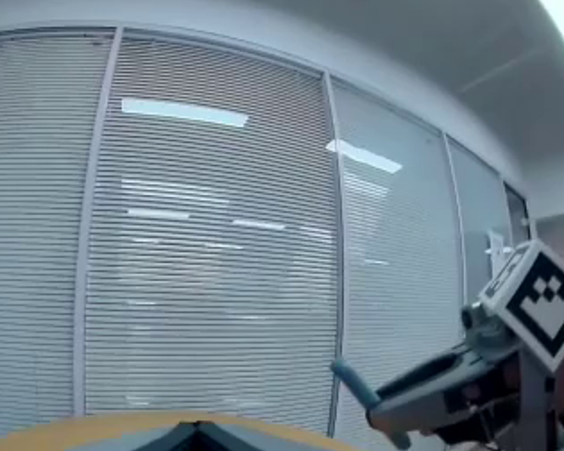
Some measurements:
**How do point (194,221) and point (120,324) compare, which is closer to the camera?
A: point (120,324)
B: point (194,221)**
A

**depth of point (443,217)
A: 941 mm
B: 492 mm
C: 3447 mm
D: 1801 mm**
D

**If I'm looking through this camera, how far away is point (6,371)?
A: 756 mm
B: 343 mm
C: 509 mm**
C

